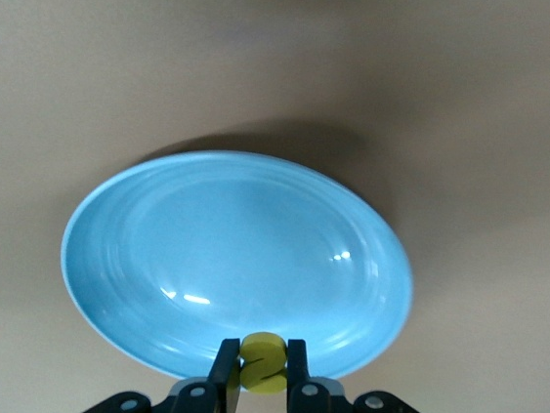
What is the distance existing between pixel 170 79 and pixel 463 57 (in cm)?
12.7

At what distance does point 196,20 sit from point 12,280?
216 millimetres

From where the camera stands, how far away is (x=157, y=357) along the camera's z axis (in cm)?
26.4

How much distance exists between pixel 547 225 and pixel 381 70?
133 mm

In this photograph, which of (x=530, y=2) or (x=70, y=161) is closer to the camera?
(x=530, y=2)

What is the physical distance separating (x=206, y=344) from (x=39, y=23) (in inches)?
8.26

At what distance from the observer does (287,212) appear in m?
0.201

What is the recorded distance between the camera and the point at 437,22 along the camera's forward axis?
151 mm

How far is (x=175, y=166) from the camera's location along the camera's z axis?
0.183 metres

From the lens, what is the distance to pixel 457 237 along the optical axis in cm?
21.3

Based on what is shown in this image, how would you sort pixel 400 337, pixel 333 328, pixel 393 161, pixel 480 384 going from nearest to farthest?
pixel 393 161, pixel 333 328, pixel 400 337, pixel 480 384

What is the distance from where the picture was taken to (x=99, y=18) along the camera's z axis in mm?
159

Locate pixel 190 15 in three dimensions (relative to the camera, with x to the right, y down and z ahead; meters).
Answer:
(-0.034, -0.078, 0.156)

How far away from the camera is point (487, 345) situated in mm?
268

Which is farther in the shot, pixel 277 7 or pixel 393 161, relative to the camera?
pixel 393 161

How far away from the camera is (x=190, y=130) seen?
18.5 cm

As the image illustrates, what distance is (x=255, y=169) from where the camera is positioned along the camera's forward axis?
0.184 m

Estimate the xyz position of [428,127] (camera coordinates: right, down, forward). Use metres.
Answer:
(0.072, -0.037, 0.177)

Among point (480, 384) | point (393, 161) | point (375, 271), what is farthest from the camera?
point (480, 384)

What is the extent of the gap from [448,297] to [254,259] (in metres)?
0.130

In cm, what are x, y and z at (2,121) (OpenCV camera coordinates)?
(-13.3, -4.1, 18.8)

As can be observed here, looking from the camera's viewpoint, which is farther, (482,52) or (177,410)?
(482,52)

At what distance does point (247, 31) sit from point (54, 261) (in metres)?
0.189
